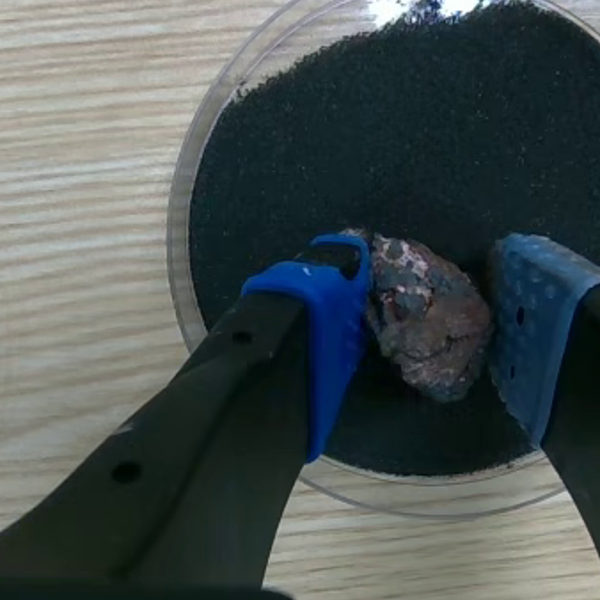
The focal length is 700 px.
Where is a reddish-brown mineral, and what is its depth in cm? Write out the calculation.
Pixel: (426, 322)
Opposite edges: (370, 322), (481, 297)
Size in the image = sqrt((481 - 370)^2 + (322 - 297)^2) = 114 px
Real size ≈ 2.4 cm
Distance = focal length * real size / size in the image = 700 * 2.4 / 114 = 14.7 cm
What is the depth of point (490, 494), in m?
0.14
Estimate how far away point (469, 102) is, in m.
0.12
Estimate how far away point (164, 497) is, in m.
0.08
